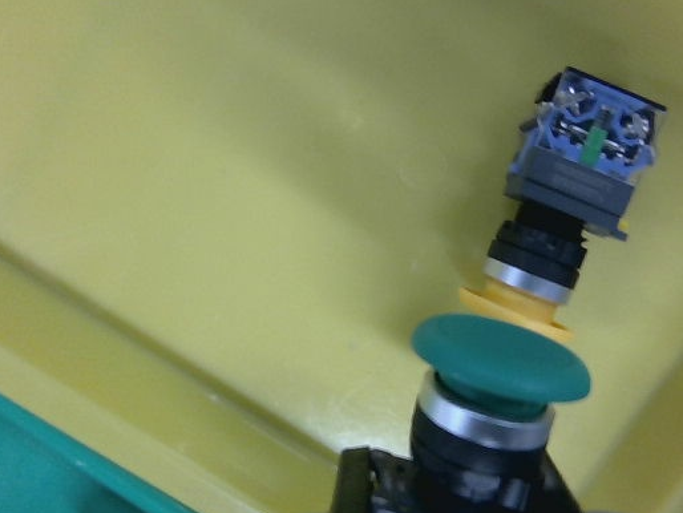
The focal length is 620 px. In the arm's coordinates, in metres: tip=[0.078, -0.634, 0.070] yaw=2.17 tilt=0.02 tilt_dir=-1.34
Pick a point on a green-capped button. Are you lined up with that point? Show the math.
Green-capped button: pixel (500, 366)
Spot straight below the gripper: (444, 487)
Error right in the picture ≈ 0.012 m
Error up in the picture ≈ 0.038 m
Picture right, in the arm's axes = (cos(yaw), sin(yaw)) = (cos(2.17), sin(2.17)) = (-0.564, 0.826)
Picture up, in the arm's axes = (-sin(yaw), cos(yaw)) = (-0.826, -0.564)
Move = error right × picture right + error up × picture up = 0.012 × (-0.564, 0.826) + 0.038 × (-0.826, -0.564) = (-0.038, -0.012) m
Target = tip + move = (0.078, -0.634) + (-0.038, -0.012) = (0.040, -0.646) m
Distance to move = √((-0.038)² + (-0.012)²) = 0.040 m
Lined up (within 0.02 m)? 0.040 ≥ 0.02, so no
